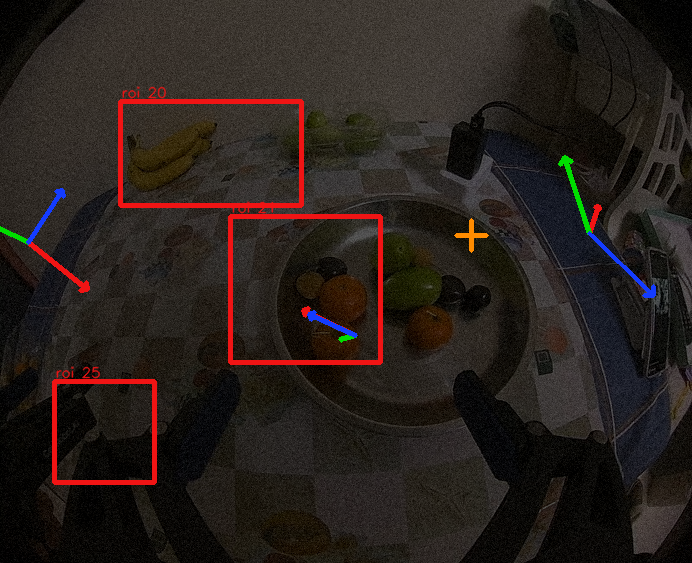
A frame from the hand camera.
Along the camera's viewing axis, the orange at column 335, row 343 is 194 millimeters out.
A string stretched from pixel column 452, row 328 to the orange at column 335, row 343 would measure 94 millimeters.
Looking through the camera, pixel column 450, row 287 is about 225 millimeters away.
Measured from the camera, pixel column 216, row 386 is 87 millimeters away.
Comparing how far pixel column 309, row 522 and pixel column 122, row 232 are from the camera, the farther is pixel column 122, row 232.
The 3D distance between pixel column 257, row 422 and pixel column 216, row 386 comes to 129 millimeters.
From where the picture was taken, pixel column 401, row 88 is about 396 millimeters away.
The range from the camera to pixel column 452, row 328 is 201 millimeters.
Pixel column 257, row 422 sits 193 millimeters from the camera.
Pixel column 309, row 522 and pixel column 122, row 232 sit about 518 millimeters from each other.
